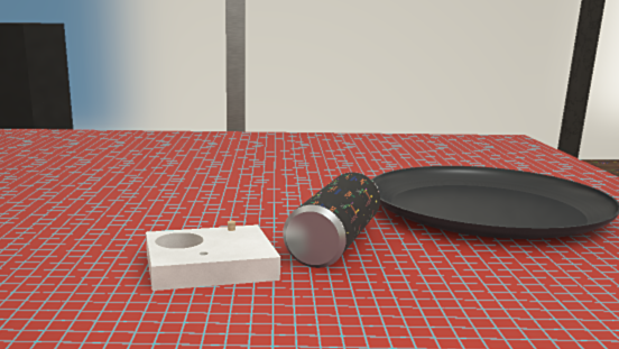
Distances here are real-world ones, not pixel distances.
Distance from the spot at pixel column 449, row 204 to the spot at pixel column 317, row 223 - 24.9 centimetres
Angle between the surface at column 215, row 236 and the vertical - 90°
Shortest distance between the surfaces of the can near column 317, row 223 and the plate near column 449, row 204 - 1.6 centimetres
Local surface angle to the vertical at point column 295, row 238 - 0°
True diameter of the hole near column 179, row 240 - 4.0 centimetres
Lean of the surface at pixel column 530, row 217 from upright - 90°
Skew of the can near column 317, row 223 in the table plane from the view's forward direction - 18°
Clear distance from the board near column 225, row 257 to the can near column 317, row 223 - 1.2 centimetres
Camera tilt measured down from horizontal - 13°
